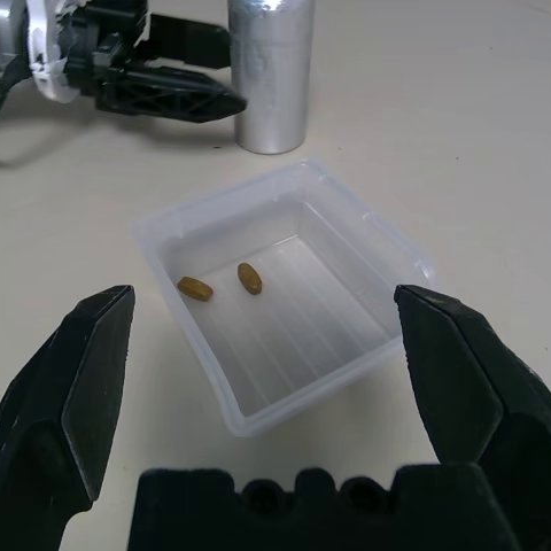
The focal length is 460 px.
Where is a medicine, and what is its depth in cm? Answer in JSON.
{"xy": [272, 31], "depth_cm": 25.1}
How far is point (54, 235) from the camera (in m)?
0.256
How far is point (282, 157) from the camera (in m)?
0.303
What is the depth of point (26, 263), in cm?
24.1
